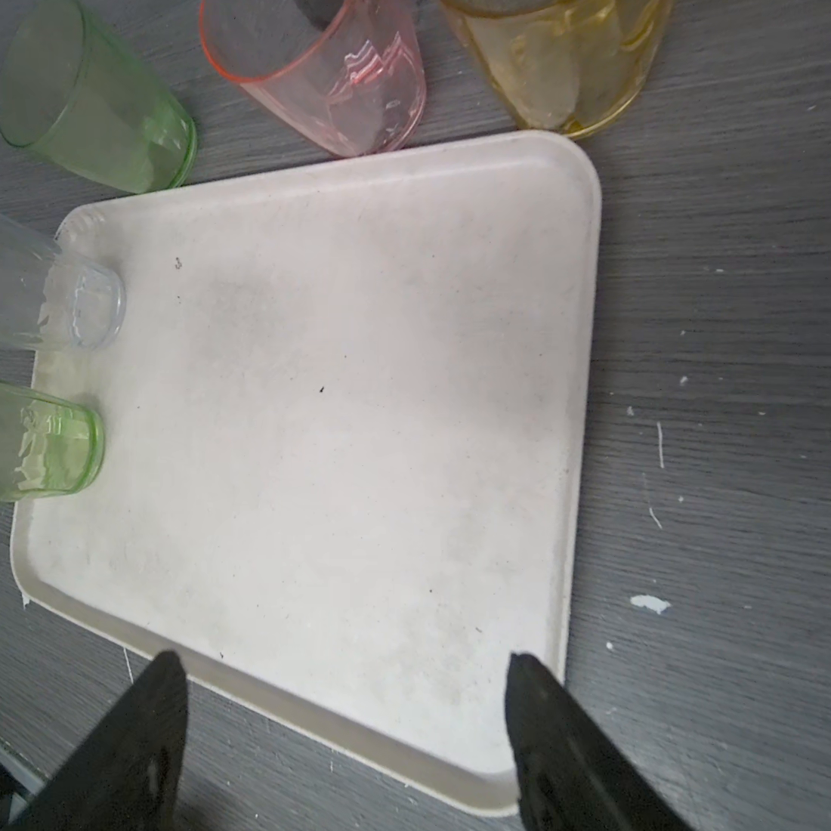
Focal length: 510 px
Should the robot shift its gripper right or left to make more space between the gripper and the tall green tumbler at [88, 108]?
Answer: Right
In the photo, does the tray at [319, 526] need to be moved right or left to come in line with the stationary gripper?
Answer: Right
Up or down in the image: which way must the tall green tumbler move to reach the tray at [319, 526]?
Answer: Down
